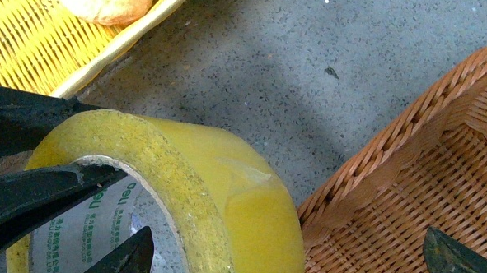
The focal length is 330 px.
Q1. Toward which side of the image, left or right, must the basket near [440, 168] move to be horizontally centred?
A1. Left

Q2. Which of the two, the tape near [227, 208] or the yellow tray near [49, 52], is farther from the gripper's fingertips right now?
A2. The yellow tray

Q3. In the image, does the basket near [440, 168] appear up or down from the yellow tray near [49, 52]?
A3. Down

